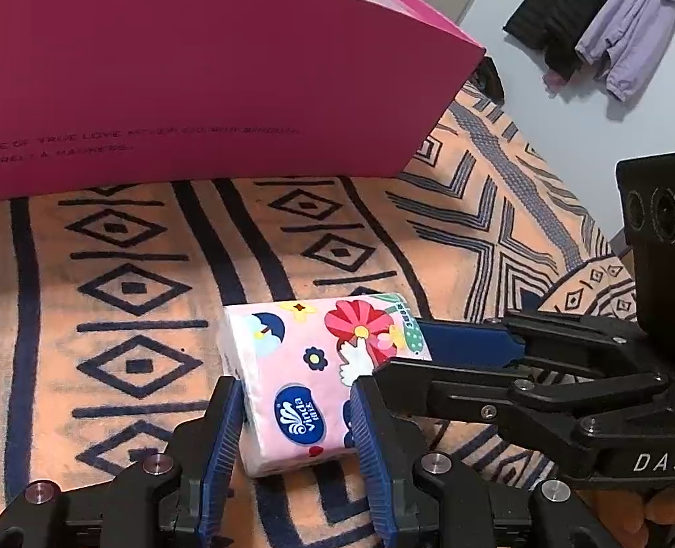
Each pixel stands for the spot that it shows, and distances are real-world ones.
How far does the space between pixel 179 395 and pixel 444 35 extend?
197 mm

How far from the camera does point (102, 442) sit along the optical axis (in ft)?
0.34

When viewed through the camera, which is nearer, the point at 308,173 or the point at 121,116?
the point at 121,116

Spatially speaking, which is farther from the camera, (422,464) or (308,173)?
(308,173)

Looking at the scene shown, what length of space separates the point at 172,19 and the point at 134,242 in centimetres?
9.0

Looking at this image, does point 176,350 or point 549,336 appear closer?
point 176,350

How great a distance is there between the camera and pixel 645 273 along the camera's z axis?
14.4 centimetres

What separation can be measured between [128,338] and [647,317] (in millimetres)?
218

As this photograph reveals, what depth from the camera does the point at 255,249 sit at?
176 mm

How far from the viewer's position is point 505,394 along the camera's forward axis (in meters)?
0.11

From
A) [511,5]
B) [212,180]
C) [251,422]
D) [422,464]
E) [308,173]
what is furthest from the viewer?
[511,5]

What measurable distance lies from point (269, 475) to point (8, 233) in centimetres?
13.9

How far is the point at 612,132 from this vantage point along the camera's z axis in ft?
3.71

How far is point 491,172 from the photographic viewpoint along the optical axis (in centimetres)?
34.2

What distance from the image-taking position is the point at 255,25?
12.9 cm

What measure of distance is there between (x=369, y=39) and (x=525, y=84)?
157.7 centimetres

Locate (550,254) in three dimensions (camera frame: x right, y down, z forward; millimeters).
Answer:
(176, -17, 301)

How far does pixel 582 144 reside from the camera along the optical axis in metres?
1.24

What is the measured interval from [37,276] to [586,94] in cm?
162.1

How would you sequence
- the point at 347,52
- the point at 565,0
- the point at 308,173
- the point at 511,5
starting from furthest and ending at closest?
the point at 511,5
the point at 565,0
the point at 308,173
the point at 347,52

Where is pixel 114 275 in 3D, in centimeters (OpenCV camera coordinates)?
(-8.5, 0.0, 13.8)

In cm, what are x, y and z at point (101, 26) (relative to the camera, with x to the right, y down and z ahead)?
(-7.6, -8.4, 9.9)

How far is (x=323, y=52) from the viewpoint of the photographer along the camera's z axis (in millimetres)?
154
